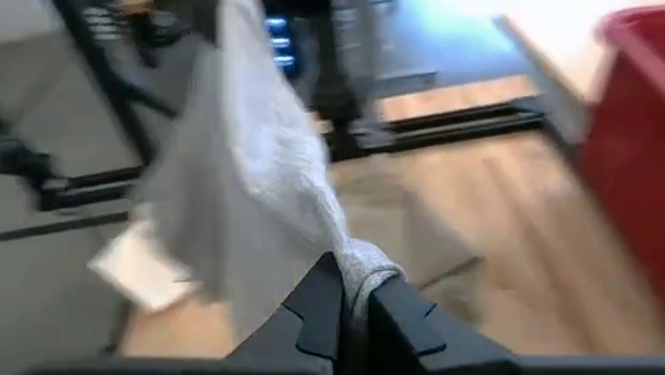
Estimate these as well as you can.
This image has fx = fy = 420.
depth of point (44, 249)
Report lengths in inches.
Roughly 77.1 in.
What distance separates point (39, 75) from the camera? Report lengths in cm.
About 351.3 cm from the camera.
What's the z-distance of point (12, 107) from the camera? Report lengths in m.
3.169 m or so.
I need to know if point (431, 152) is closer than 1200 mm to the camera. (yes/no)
yes
